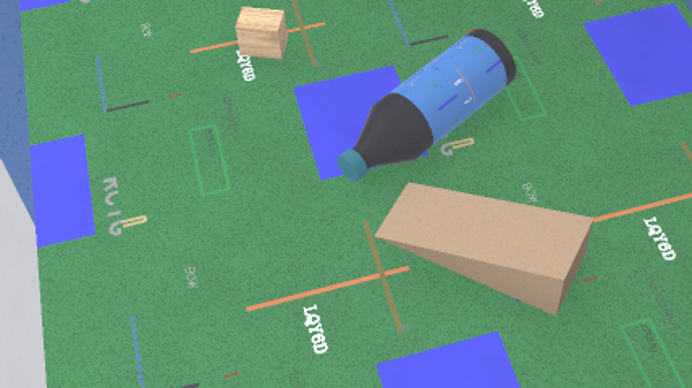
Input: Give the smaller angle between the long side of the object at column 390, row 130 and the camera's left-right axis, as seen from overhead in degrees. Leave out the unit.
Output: 43
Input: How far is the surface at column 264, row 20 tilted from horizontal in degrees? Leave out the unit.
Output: 1
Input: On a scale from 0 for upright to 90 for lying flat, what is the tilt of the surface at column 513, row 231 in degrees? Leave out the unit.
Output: 71
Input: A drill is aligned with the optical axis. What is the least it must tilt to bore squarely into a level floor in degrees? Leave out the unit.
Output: 36
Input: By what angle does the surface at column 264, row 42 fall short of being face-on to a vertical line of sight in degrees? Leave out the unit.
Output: 90
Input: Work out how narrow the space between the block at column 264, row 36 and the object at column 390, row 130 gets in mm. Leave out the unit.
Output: 149
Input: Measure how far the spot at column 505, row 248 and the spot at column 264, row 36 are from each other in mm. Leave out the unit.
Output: 368
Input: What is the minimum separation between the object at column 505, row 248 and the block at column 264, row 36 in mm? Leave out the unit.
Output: 219
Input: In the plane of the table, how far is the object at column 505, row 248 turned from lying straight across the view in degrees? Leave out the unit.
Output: 29
